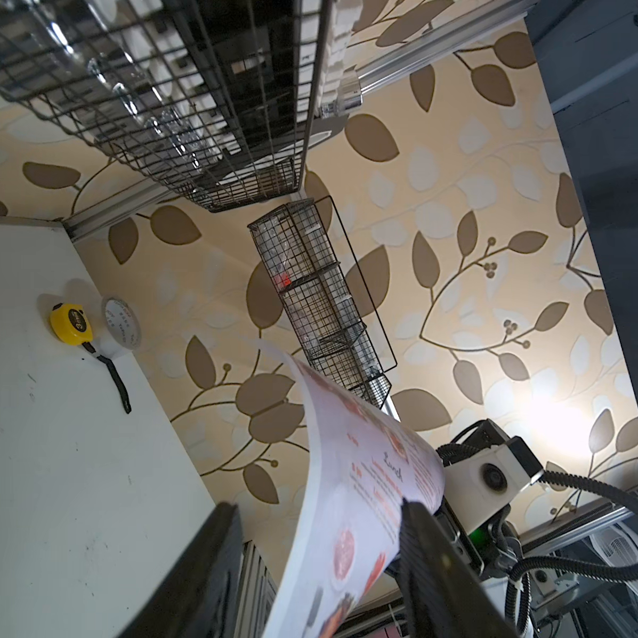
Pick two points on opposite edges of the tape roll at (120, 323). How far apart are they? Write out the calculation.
True span ≈ 9.6 cm
Edges: (112, 296), (119, 356)
Span in pixels = √((119 − 112)² + (356 − 296)²) = 60 px
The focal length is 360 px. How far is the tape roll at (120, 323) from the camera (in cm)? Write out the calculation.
Depth = focal length × true span ÷ span in pixels = 360 × 9.6 ÷ 60 = 57.6 cm
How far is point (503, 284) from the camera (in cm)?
76.1
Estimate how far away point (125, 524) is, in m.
0.494
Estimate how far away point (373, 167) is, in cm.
71.1
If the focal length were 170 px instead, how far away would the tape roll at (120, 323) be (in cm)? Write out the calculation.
Depth = focal length × true span ÷ span in pixels = 170 × 9.6 ÷ 60 = 27.2 cm
